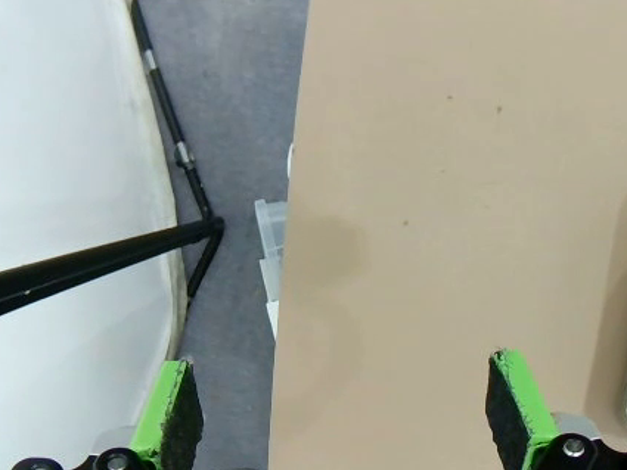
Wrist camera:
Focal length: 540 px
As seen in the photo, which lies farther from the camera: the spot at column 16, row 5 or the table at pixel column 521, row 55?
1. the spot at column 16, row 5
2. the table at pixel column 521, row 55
1
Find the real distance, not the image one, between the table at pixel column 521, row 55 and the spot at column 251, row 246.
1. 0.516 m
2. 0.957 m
2
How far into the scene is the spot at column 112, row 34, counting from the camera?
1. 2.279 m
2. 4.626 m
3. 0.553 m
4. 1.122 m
4
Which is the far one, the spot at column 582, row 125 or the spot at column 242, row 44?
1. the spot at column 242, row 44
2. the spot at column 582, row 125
1
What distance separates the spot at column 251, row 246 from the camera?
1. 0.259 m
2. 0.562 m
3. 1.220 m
3
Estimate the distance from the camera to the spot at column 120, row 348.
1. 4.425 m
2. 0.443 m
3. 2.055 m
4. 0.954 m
4
